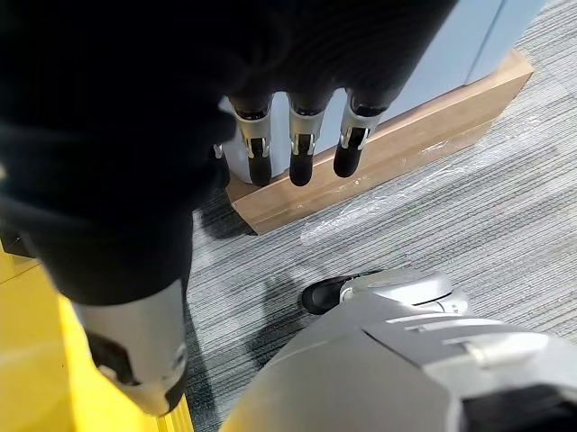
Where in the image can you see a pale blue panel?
(487,35)

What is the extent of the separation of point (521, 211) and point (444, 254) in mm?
172

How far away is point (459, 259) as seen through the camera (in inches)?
20.20

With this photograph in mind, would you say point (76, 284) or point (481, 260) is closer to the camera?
point (76, 284)

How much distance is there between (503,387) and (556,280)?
0.576 meters

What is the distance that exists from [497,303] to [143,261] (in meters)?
0.620

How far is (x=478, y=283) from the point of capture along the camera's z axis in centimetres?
50.1

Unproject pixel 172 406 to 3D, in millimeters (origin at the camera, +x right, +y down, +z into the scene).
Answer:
(-37, 64, 94)

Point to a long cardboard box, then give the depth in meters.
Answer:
(406, 135), 0.444 meters

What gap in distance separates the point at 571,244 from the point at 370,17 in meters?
0.691

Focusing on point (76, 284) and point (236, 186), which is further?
point (236, 186)

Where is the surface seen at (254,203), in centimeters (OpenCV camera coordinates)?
(-4.2, -3.6, 46.2)

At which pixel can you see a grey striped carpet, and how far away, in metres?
[450, 181], 0.552 metres

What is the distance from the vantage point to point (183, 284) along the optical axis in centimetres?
7.7

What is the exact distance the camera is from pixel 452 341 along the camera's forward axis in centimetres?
12.1

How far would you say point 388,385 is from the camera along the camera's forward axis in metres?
0.094

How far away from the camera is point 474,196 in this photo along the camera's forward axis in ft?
1.761

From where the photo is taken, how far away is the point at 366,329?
13.4cm

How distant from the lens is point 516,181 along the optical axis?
533 millimetres

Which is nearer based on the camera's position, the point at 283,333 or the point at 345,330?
the point at 345,330
